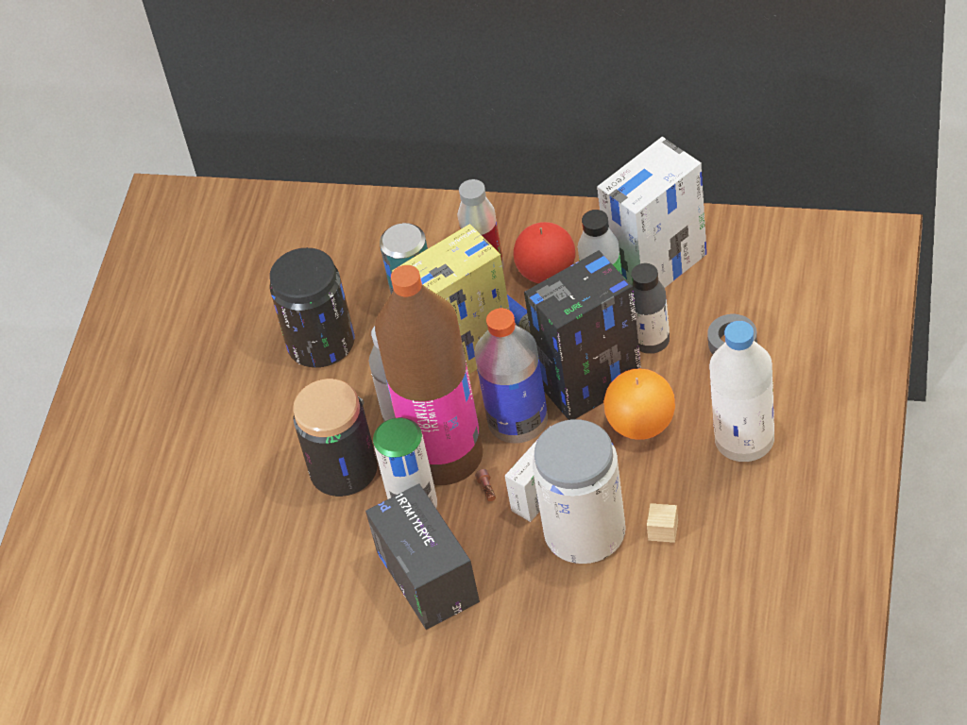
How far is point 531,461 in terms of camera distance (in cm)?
255.6

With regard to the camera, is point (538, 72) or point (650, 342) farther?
point (538, 72)

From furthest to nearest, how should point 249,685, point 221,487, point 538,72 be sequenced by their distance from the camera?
point 538,72, point 221,487, point 249,685

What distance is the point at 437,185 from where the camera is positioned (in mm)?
3197

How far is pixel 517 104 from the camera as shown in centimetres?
304.3

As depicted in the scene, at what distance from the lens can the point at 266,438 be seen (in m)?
2.71

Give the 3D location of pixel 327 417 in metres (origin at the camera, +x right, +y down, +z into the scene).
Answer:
(-0.170, 0.060, 2.551)

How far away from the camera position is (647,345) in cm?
270.5

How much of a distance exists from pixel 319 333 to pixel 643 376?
383 mm

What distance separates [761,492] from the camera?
8.457ft

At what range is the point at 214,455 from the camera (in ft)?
8.85

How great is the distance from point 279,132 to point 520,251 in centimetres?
54.7

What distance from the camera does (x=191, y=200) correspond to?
295.4 centimetres

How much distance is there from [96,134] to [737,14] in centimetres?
143.4

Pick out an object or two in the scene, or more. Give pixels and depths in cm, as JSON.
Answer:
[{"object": "bottle", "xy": [650, 309], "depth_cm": 265.3}]

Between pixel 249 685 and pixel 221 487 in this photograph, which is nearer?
pixel 249 685

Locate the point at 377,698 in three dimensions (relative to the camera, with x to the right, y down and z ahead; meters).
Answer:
(-0.112, 0.353, 2.472)

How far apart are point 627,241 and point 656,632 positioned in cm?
47.5
